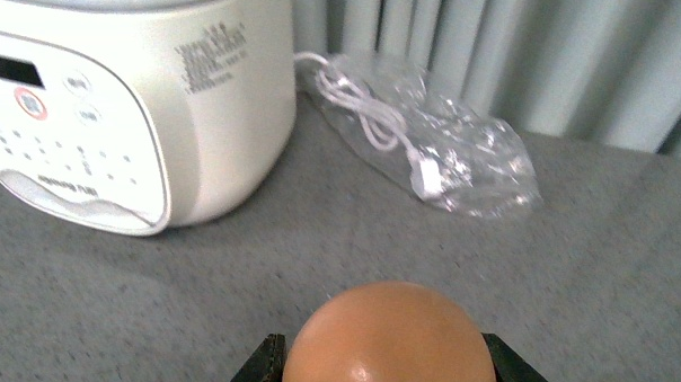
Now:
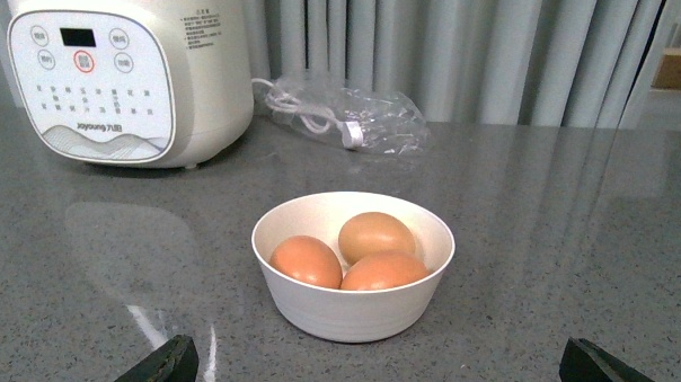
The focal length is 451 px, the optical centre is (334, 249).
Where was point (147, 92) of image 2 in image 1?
[126, 158]
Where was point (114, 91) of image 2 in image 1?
[80, 149]
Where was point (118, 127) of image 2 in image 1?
[93, 191]
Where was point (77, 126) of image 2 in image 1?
[37, 178]
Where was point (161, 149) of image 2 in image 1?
[153, 224]
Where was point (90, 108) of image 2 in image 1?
[51, 162]
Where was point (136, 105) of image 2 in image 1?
[114, 171]
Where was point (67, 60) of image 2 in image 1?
[6, 97]
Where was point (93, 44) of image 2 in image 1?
[39, 84]
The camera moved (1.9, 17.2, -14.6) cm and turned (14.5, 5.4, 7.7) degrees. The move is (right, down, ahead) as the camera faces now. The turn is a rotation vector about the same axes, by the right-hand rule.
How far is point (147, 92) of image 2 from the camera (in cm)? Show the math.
In image 1: (126, 158)
Lens distortion: small
Without the rotation = (126, 158) rotated by (-14.5, -5.4, -7.7) degrees = (71, 304)
Disparity in y = 304 - 92 = 212 px
Pixels from centre = 304 - 249 = 55 px
Depth = (focal length * move down - pixels from centre * move ahead) / disparity = (451 * 17.2 - 55 * (-14.6)) / 212 = (7757.2 - (-803)) / 212 = 8560.2 / 212 = 40.4 cm
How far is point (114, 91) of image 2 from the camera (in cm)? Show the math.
In image 1: (80, 149)
Lens distortion: small
Without the rotation = (80, 149) rotated by (-14.5, -5.4, -7.7) degrees = (21, 301)
Disparity in y = 301 - 91 = 210 px
Pixels from centre = 301 - 249 = 52 px
Depth = (focal length * move down - pixels from centre * move ahead) / disparity = (451 * 17.2 - 52 * (-14.6)) / 210 = (7757.2 - (-759.2)) / 210 = 8516.4 / 210 = 40.6 cm
